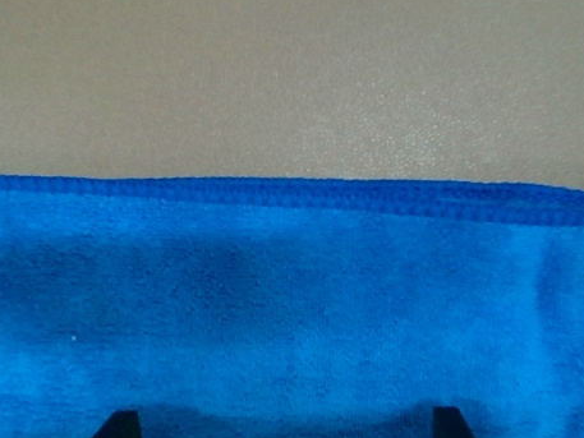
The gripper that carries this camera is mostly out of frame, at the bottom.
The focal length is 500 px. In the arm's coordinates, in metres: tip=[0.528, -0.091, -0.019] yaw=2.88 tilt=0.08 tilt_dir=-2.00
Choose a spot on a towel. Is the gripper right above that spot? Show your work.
Towel: at (284, 326)
Spot straight below the gripper: (287, 419)
Error right in the picture ≈ 0.000 m
Error up in the picture ≈ 0.035 m
Picture right, in the arm's axes = (cos(yaw), sin(yaw)) = (cos(2.88), sin(2.88)) = (-0.966, 0.259)
Picture up, in the arm's axes = (-sin(yaw), cos(yaw)) = (-0.259, -0.966)
Move = error right × picture right + error up × picture up = 0.000 × (-0.966, 0.259) + 0.035 × (-0.259, -0.966) = (-0.009, -0.034) m
New position = tip + move = (0.528, -0.091) + (-0.009, -0.034) = (0.519, -0.125) m
Distance to move = √((-0.009)² + (-0.034)²) = 0.035 m
Lined up (within 0.02 m)? 0.035 ≥ 0.02, so no
